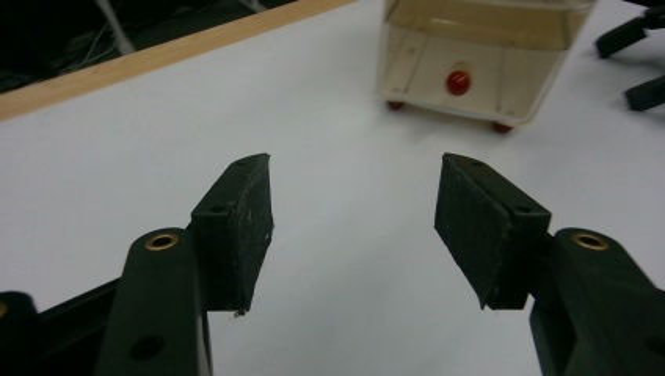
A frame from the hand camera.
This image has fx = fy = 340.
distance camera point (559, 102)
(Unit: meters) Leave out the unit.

0.316

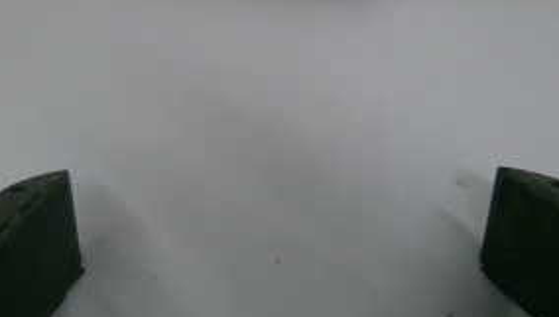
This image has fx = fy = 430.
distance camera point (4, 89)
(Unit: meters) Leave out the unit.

0.138

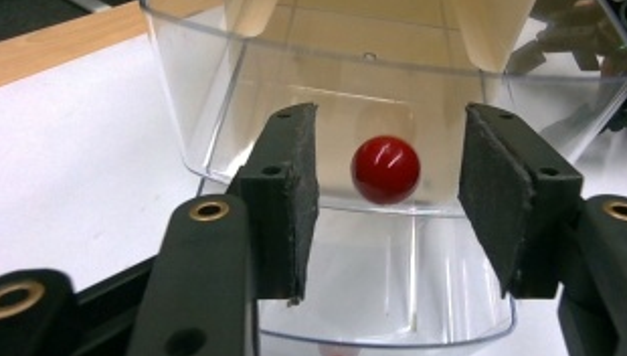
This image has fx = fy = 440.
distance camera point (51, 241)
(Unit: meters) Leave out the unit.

0.241

